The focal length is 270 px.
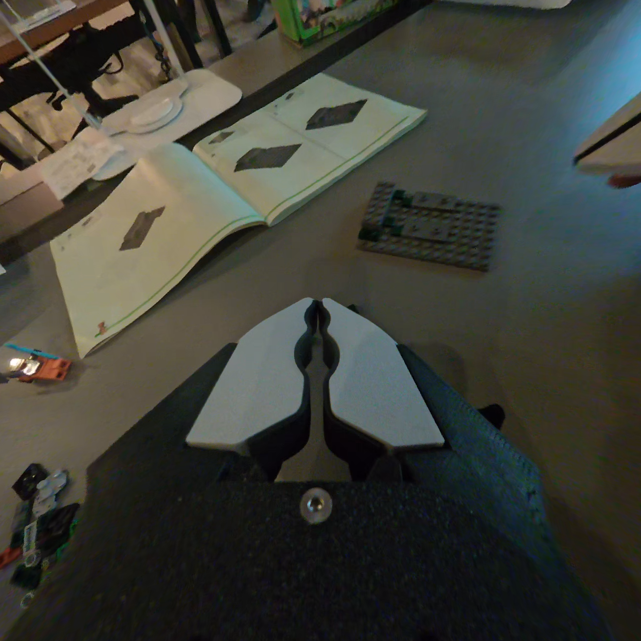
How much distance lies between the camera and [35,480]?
178 millimetres

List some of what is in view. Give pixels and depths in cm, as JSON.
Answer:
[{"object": "green box", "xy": [312, 20], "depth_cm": 38.0}, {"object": "open instruction booklet", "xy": [242, 180], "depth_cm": 27.5}, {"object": "grey baseplate", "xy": [430, 239], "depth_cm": 20.5}]

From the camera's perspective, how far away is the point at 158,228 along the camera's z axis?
0.837ft

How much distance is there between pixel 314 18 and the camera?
380mm

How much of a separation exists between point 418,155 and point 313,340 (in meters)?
0.207

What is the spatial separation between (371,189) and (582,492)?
24.7 centimetres

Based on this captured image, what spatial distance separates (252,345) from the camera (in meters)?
0.094

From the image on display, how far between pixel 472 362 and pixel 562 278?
8.6cm

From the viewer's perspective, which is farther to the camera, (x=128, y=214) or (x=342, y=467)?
(x=128, y=214)

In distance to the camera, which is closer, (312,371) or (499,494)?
(499,494)

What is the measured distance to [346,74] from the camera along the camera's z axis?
343mm

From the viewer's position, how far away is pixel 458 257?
194mm

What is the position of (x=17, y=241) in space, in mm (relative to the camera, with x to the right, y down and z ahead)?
(-349, -91, 310)

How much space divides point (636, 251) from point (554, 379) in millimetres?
110

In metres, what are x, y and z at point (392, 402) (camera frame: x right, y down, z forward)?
(0.020, 0.023, 0.074)

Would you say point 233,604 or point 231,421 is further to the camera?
point 231,421

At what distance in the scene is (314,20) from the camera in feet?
1.250

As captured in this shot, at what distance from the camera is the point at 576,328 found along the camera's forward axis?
16.2 centimetres
